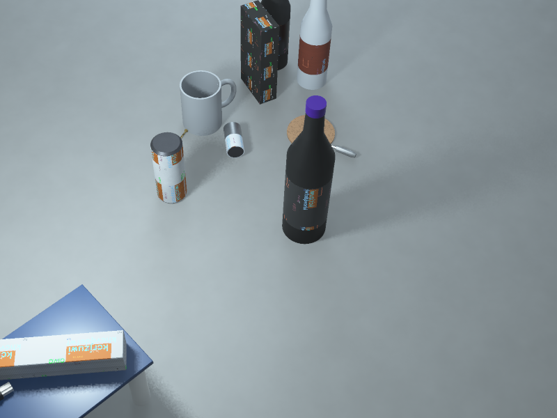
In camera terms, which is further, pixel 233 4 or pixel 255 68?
pixel 233 4

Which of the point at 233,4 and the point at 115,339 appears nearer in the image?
the point at 115,339

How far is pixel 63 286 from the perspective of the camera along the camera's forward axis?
1295mm

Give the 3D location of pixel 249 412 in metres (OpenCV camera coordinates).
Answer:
(-0.043, 0.300, 1.176)

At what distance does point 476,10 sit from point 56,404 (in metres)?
1.237

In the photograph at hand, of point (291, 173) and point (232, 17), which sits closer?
point (291, 173)

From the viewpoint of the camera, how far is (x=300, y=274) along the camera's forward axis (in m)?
1.325

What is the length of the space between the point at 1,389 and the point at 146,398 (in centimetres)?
21.2

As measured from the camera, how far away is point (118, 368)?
107.8 cm

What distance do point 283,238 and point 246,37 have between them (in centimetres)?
39.8

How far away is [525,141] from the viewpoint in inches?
60.15

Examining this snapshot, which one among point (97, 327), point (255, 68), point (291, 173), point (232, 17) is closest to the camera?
point (97, 327)

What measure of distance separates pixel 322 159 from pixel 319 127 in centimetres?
5.9

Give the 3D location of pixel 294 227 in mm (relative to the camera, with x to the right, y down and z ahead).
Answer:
(27, 31, 1333)

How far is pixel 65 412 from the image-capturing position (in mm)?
1044

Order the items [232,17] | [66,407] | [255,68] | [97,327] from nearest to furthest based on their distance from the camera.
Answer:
[66,407]
[97,327]
[255,68]
[232,17]

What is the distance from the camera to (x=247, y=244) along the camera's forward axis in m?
1.358

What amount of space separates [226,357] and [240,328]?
2.13 inches

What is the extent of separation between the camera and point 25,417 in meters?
1.039

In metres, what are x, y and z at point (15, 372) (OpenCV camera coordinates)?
(-0.348, 0.216, 1.055)

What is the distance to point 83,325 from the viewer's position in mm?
1123

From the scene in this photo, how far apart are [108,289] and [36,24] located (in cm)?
69.1

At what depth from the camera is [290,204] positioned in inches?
50.97
